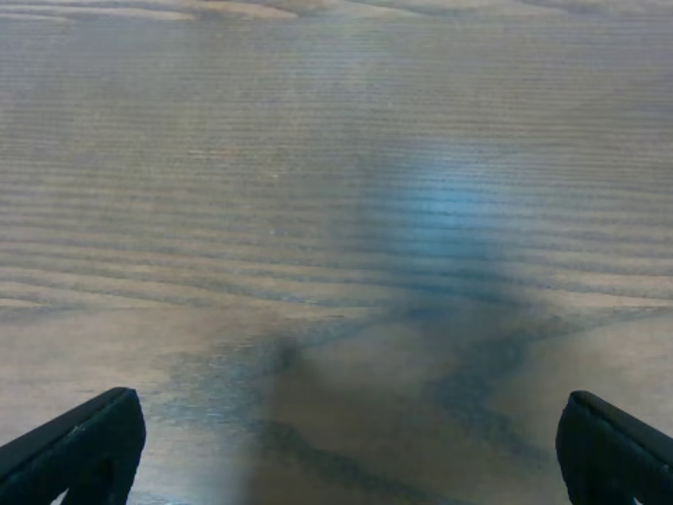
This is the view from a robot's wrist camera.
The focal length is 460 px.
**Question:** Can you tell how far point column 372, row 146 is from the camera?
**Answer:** 224 millimetres, roughly.

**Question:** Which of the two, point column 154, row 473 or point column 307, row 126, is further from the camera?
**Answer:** I think point column 307, row 126.

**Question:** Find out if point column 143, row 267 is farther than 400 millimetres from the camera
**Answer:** No.

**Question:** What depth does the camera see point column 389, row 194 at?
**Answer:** 212 millimetres from the camera.

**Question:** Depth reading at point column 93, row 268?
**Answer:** Its depth is about 202 millimetres.

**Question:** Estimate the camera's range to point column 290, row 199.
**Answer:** About 213 millimetres from the camera.

